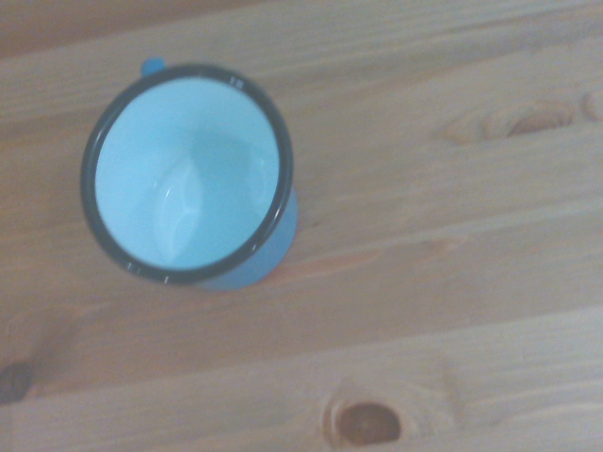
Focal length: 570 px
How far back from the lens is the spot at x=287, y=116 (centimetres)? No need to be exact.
32 centimetres
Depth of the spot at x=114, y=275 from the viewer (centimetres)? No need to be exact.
31 centimetres
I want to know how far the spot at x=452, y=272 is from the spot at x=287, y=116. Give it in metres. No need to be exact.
0.12 metres
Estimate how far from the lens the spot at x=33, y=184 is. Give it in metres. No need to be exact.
0.32 metres
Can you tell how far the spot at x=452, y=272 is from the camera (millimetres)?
295 millimetres
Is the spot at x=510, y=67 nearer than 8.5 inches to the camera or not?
no
